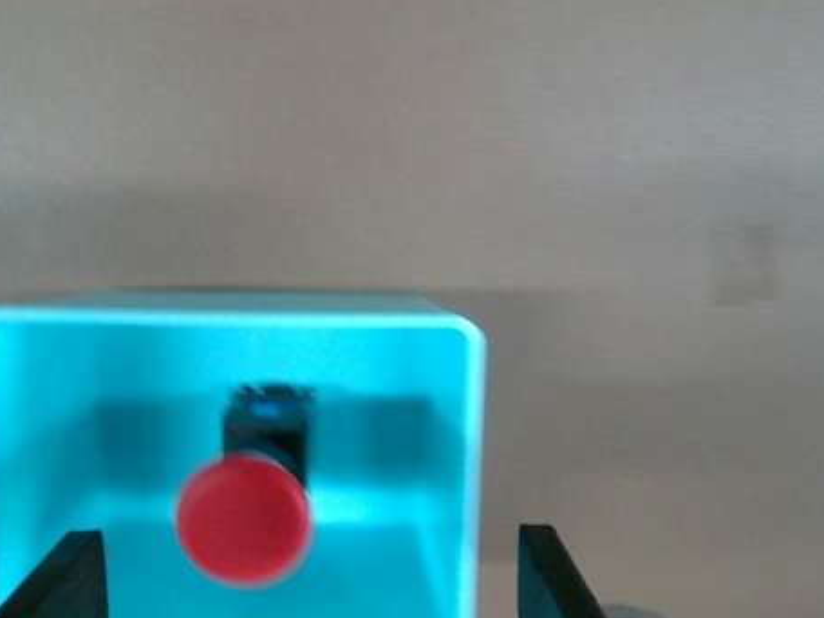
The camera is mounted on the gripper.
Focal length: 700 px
how far till the fingertips are even with the red button seen at [244, 517]
Reply in plain English.
Answer:
The along-axis distance from the fingertips to the red button seen at [244, 517] works out to 26 millimeters.
Before approaching the cyan bin seen at [11, 434], how far must I move horizontally and vertically to be lined up? Reply in plain English.
Answer:
To line the gripper up with the cyan bin seen at [11, 434], it should move 95 millimeters left and 11 millimeters up.
How far is the cyan bin seen at [11, 434] beyond where the jaws currently end, along the gripper axis? Reply in plain English.
Answer:
The axial distance from the jaws to the cyan bin seen at [11, 434] is 47 millimeters.
